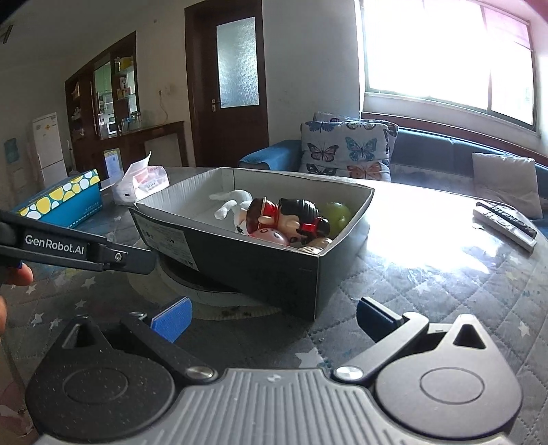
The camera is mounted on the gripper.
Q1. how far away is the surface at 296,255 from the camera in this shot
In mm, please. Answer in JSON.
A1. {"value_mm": 190}

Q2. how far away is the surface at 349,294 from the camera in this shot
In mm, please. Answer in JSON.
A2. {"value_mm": 246}

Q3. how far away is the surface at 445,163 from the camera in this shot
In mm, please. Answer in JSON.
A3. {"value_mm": 1464}

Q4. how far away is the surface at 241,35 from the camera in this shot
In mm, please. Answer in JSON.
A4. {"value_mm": 1932}

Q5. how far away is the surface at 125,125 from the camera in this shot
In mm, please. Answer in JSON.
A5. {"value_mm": 2257}

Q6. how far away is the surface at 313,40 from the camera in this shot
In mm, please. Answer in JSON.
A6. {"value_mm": 1540}

